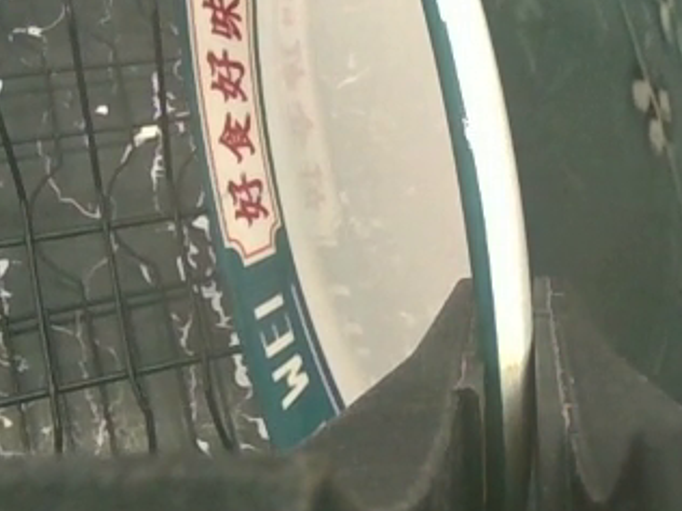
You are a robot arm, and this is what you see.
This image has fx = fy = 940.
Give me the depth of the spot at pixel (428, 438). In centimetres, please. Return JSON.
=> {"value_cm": 8.3}
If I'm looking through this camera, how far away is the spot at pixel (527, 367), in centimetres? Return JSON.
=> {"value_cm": 10.8}
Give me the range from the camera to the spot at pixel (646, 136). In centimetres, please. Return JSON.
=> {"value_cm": 19.0}
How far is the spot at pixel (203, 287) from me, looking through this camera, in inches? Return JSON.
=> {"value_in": 20.7}
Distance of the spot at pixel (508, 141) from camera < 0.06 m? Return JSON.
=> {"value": false}
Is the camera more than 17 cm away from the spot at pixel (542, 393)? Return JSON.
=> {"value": false}
